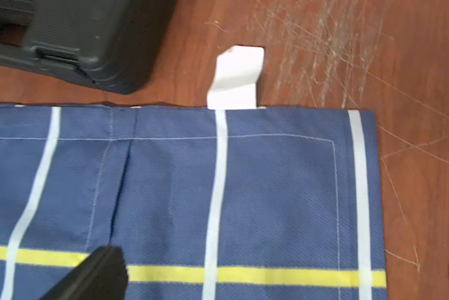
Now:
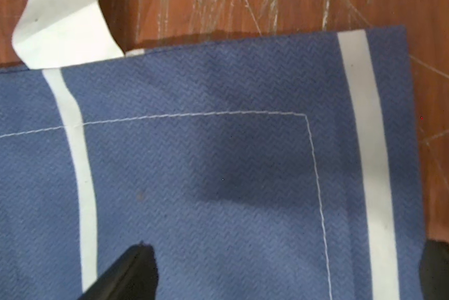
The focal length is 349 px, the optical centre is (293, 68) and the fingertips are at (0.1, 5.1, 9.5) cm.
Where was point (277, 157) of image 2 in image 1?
[319, 157]
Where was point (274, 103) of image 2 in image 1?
[320, 135]
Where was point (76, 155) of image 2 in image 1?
[220, 152]
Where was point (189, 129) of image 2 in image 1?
[282, 140]
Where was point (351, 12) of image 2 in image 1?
[353, 104]
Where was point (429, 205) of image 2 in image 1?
[382, 186]
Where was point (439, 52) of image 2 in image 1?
[386, 123]
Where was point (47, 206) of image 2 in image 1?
[195, 177]
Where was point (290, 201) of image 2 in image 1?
[323, 178]
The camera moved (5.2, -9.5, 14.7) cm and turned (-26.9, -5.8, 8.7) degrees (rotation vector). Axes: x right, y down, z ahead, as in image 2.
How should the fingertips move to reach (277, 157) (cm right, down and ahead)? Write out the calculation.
In image 1: (319, 157)
Lens distortion: small
Without the rotation = (319, 157) rotated by (26.9, 5.8, -8.7) degrees = (356, -17)
Parallax in y = -17 − 157 = -174 px
Pixels from centre = -17 − 68 = -85 px
Depth = (focal length × move down − pixels from centre × move ahead) / parallax = (349 × (-9.5) − (-85) × 14.7) / (-174) = (-3315.5 − (-1249.5)) / (-174) = -2066 / (-174) = 11.9 cm
Right of the camera ≈ -0.6 cm
Down from the camera ≈ 2.8 cm
Offset = (right, down, depth) − fingertips = (-0.6, 2.8, 11.9) − (0.1, 5.1, 9.5) = (-0.7, -2.3, 2.4) cm
Between the fingers? no
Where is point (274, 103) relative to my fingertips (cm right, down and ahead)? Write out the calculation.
In image 1: (320, 135)
Lens distortion: small
Without the rotation = (320, 135) rotated by (26.9, 5.8, -8.7) degrees = (355, -40)
Parallax in y = -40 − 103 = -143 px
Pixels from centre = -40 − 68 = -108 px
Depth = (focal length × move down − pixels from centre × move ahead) / parallax = (349 × (-9.5) − (-108) × 14.7) / (-143) = (-3315.5 − (-1587.6)) / (-143) = -1727.9 / (-143) = 12.1 cm
Right of the camera = (x − centre x) × depth / focal length = (274 − 293) × 12.1 / 349 = -0.7 cm
Down from the camera = (y − centre y) × depth / focal length = (103 − 68) × 12.1 / 349 = 1.2 cm
Offset = (right, down, depth) − fingertips = (-0.7, 1.2, 12.1) − (0.1, 5.1, 9.5) = (-0.8, -3.9, 2.6) cm
Between the fingers? no
